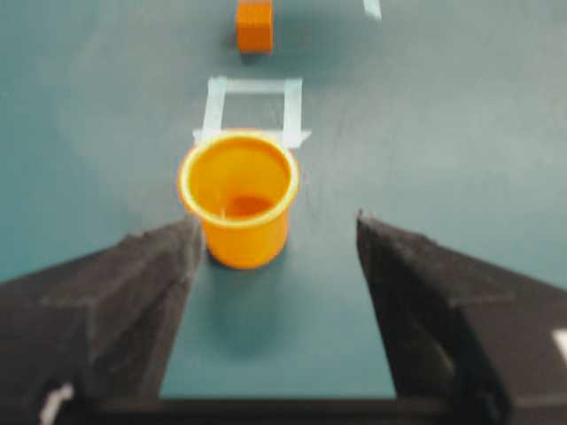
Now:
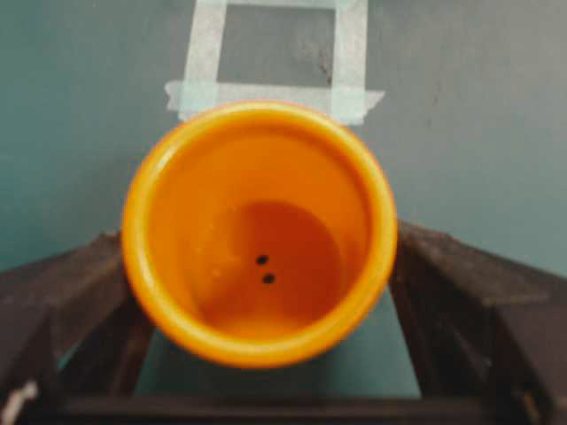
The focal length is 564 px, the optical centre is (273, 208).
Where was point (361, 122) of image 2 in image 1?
[299, 147]
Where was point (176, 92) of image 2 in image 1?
[198, 135]
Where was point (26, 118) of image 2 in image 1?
[118, 150]
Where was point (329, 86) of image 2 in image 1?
[281, 129]
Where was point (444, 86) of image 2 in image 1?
[343, 128]
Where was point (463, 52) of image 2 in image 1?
[353, 111]
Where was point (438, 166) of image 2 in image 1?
[339, 165]
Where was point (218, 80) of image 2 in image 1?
[221, 128]
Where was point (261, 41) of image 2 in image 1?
[244, 109]
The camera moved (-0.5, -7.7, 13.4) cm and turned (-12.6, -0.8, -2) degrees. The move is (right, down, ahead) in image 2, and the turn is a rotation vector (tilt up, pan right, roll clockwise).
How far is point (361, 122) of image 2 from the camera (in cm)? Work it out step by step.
Same point in image 1: (299, 147)
Lens distortion: small
Without the rotation = (299, 147) rotated by (12.6, 0.8, 2) degrees = (313, 17)
Parallax in y = 17 - 122 = -105 px
Pixels from centre = 17 - 208 = -191 px
Depth = (focal length * move down - pixels from centre * move ahead) / parallax = (564 * (-7.7) - (-191) * 13.4) / (-105) = (-4342.8 - (-2559.4)) / (-105) = -1783.4 / (-105) = 17.0 cm
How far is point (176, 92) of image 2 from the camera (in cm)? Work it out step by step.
Same point in image 1: (198, 135)
Lens distortion: small
Without the rotation = (198, 135) rotated by (12.6, 0.8, 2) degrees = (207, 1)
Parallax in y = 1 - 92 = -91 px
Pixels from centre = 1 - 208 = -207 px
Depth = (focal length * move down - pixels from centre * move ahead) / parallax = (564 * (-7.7) - (-207) * 13.4) / (-91) = (-4342.8 - (-2773.8)) / (-91) = -1569 / (-91) = 17.2 cm
